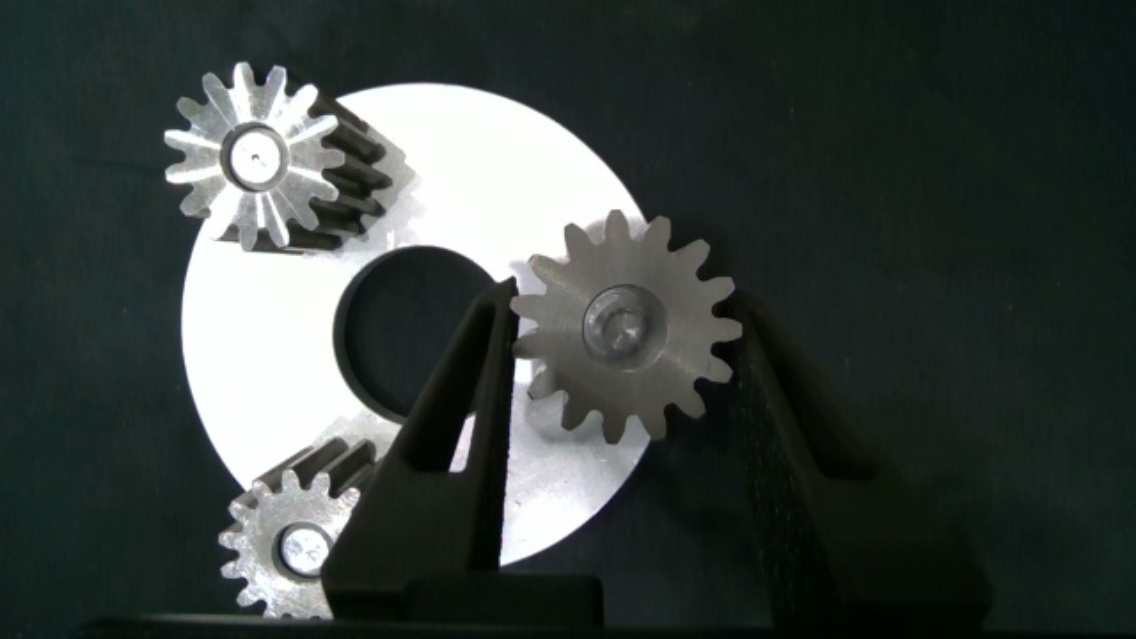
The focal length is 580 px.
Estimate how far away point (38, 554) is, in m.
0.174
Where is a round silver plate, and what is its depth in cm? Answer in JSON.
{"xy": [510, 180], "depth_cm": 15.2}
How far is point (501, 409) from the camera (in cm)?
9.2
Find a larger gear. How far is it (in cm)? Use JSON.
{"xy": [281, 151], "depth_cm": 12.7}
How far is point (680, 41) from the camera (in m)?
0.158
